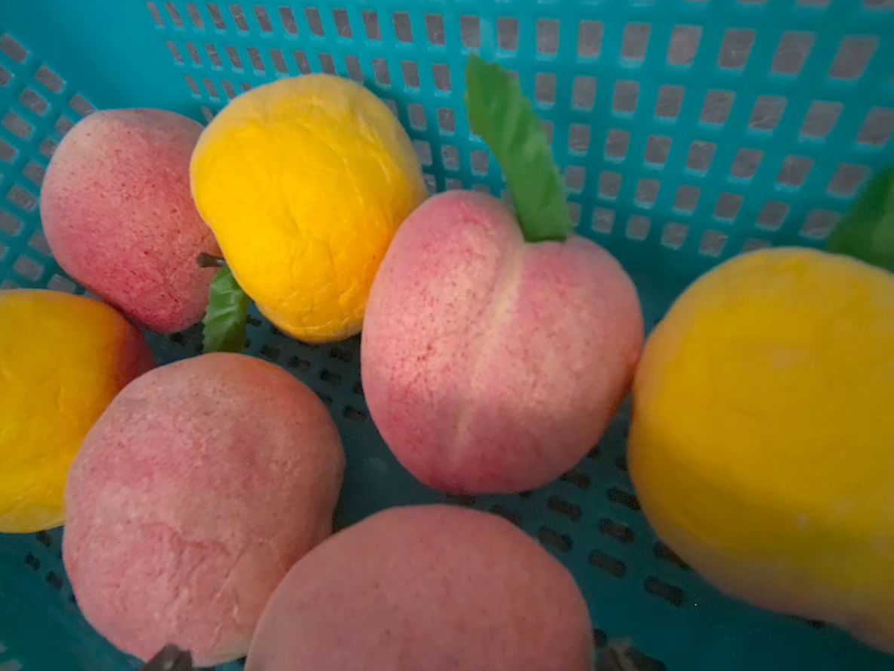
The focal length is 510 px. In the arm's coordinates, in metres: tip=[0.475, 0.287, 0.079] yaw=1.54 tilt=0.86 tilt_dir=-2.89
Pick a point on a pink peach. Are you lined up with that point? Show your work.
Pink peach: pixel (419, 631)
Going straight down, the gripper lands at: (422, 623)
Offset right in the picture ≈ 0.001 m
Offset up in the picture ≈ 0.000 m
Picture right, in the arm's axes = (cos(yaw), sin(yaw)) = (cos(1.54), sin(1.54)) = (0.031, 1.000)
Picture up, in the arm's axes = (-sin(yaw), cos(yaw)) = (-1.000, 0.031)
Move = offset right × picture right + offset up × picture up = 0.001 × (0.031, 1.000) + 0.000 × (-1.000, 0.031) = (0.000, 0.001) m
New position = tip + move = (0.475, 0.287) + (0.000, 0.001) = (0.475, 0.288) m
Length of the move = √(0.000² + 0.001²) = 0.001 m
Lined up (within 0.02 m)? 0.001 < 0.02, so yes
